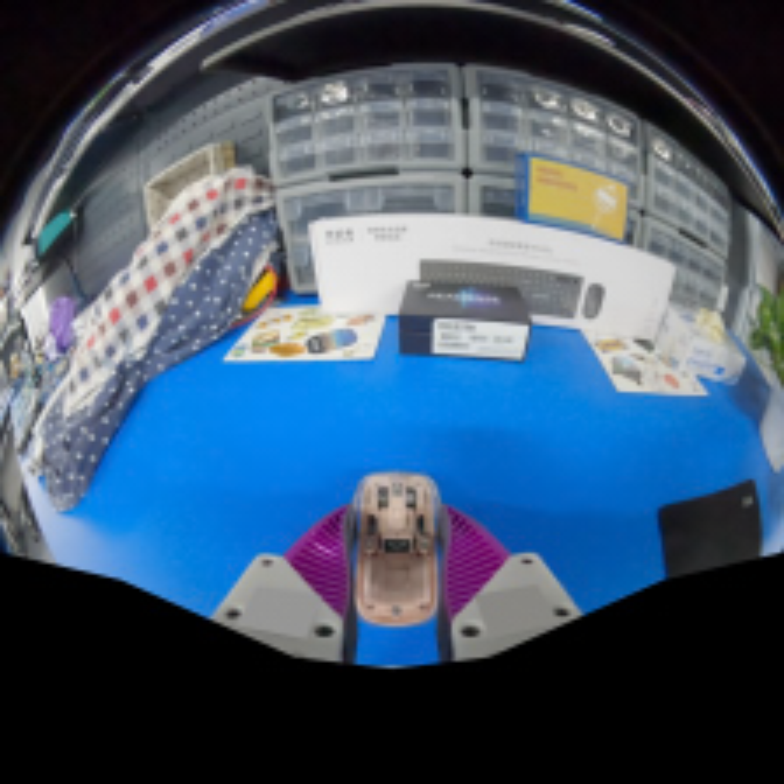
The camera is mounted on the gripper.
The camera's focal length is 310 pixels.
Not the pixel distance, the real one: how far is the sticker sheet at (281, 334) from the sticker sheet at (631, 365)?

19.2 inches

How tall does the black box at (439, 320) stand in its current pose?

2.2 inches

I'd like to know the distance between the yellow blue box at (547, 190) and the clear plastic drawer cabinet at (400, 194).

7.9 inches

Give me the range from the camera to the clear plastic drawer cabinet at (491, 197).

13.4 inches

